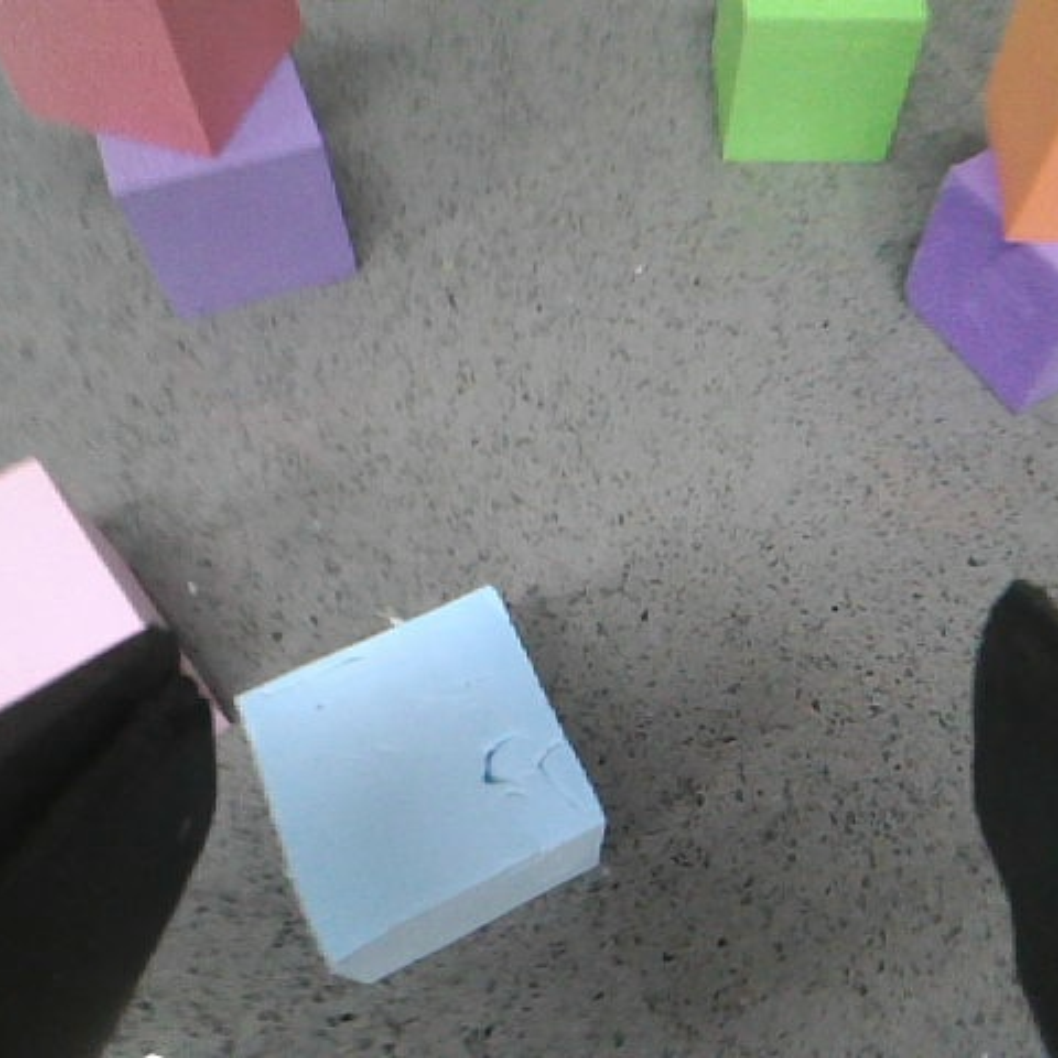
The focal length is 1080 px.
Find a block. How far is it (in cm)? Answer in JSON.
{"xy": [433, 803], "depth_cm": 22.8}
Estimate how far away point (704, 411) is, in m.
0.346
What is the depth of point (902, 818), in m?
0.286
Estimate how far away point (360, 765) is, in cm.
23.2
